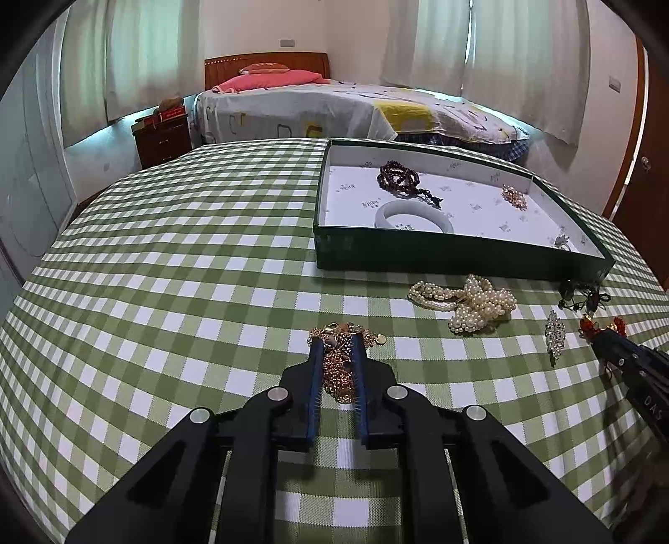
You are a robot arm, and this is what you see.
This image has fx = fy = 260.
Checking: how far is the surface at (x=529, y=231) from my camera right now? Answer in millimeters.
238 mm or so.
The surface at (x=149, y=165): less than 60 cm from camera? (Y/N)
N
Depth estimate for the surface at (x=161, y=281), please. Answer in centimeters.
The depth is 16.4 cm.
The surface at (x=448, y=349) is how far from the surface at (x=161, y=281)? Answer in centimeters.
My estimate is 20.6 cm.
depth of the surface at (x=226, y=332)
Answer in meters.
Approximately 0.138 m.
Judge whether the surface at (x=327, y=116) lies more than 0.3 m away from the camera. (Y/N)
Y
